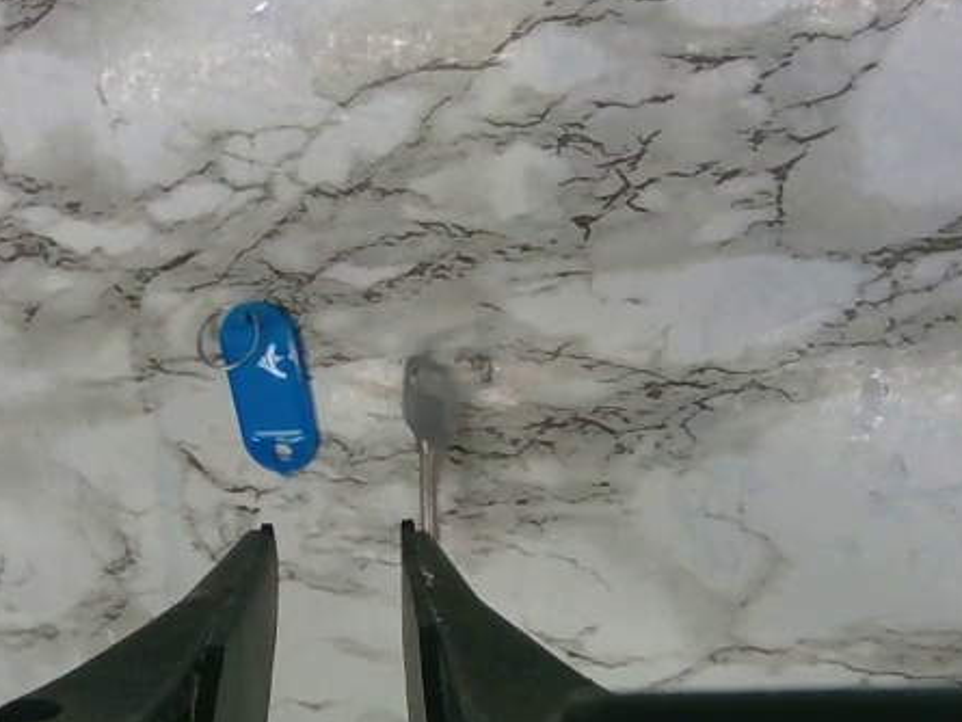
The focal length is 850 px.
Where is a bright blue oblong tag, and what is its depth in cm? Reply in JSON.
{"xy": [260, 340], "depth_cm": 22.6}
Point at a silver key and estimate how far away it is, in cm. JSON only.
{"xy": [426, 388], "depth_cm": 22.1}
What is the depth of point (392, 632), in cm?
25.5
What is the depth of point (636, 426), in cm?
20.9
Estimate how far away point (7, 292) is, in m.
0.25
